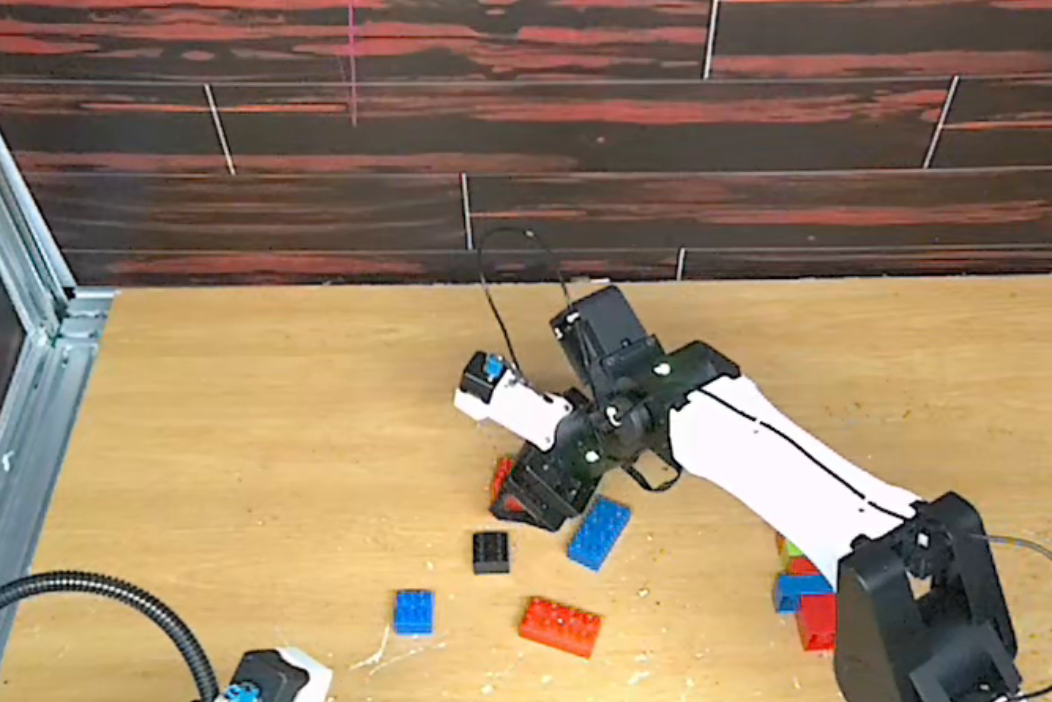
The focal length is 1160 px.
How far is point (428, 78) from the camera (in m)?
1.03
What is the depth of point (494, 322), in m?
0.94
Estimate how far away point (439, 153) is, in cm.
110.9
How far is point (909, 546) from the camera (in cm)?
68.9
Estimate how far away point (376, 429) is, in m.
1.12
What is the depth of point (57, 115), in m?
1.07
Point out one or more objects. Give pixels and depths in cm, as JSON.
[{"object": "red long lego", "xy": [544, 623], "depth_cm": 96.8}, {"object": "blue long lego", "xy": [596, 538], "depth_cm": 102.2}]
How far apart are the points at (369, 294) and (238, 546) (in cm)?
32.6
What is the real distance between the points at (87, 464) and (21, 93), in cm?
34.7
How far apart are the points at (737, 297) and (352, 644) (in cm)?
54.8
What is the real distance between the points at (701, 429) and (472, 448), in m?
0.38
